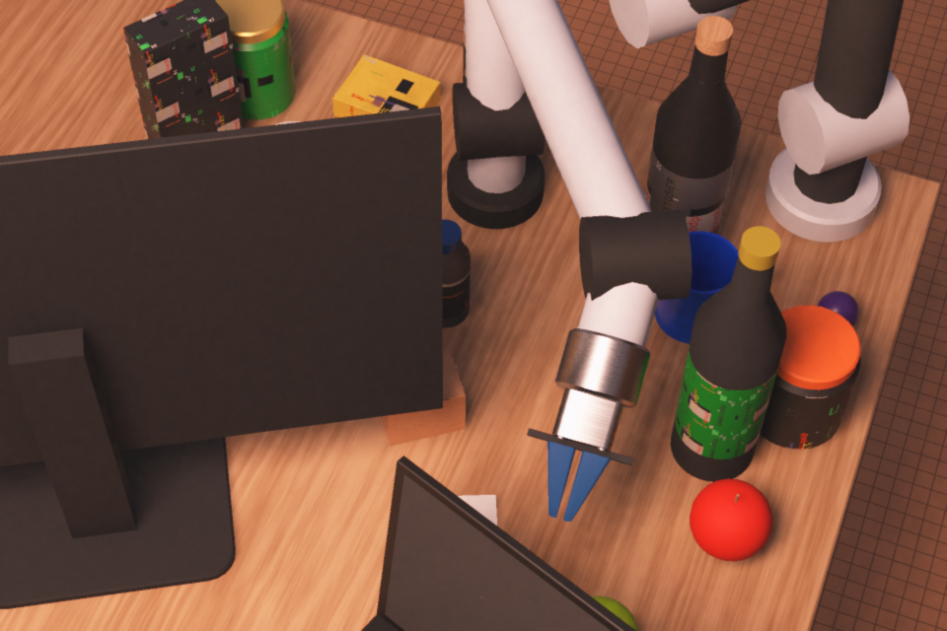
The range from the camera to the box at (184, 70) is one hundred sixty-four centimetres.
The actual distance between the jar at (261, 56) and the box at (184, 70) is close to ten centimetres.
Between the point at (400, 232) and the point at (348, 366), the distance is seventeen centimetres.
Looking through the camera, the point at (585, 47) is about two hundred seventy-eight centimetres away.
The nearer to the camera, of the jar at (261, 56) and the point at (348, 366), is the point at (348, 366).
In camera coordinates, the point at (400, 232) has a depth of one hundred twenty-seven centimetres.
